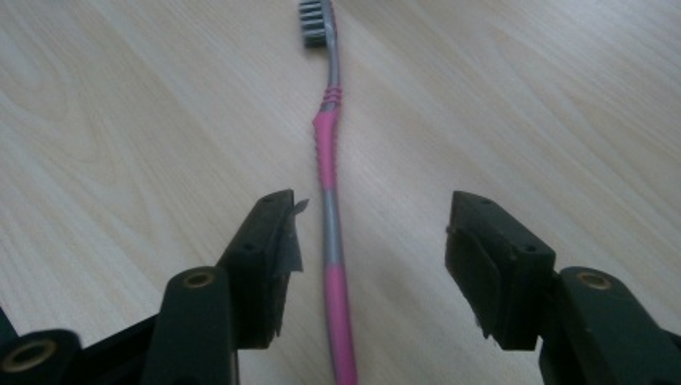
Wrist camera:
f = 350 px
Let me know the depth of the point at (604, 68). (in meters) Number only.
Answer:
0.178
From this vantage point, how far off is the point at (92, 129) (meters)? Number only.
Answer:
0.170
How far back from the lens is the point at (517, 190) (meters)? Number only.
Answer:
0.160
From the camera, how far is the point at (373, 233) (meters)? Number only.
Answer:
0.155
